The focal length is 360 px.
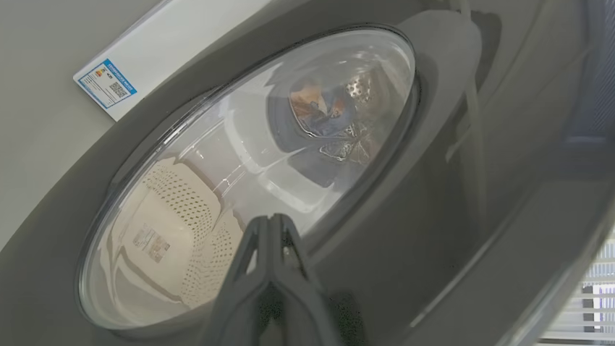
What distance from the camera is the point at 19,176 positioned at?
49.6 centimetres

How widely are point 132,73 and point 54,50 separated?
0.161 m

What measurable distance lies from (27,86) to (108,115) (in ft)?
0.449

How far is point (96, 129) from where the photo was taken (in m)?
0.607

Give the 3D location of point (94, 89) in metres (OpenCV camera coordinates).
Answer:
(-0.379, -0.149, 0.592)

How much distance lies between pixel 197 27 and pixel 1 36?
0.336 m

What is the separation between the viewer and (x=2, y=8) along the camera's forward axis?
19.61 inches

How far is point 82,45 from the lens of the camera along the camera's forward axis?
60.3 centimetres

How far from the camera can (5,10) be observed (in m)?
0.503

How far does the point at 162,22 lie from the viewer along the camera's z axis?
0.465 meters

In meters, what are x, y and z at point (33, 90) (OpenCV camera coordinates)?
(-0.445, -0.134, 0.527)

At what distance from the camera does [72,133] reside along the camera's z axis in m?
0.571

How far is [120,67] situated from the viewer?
1.799 ft

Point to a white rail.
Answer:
(614,315)
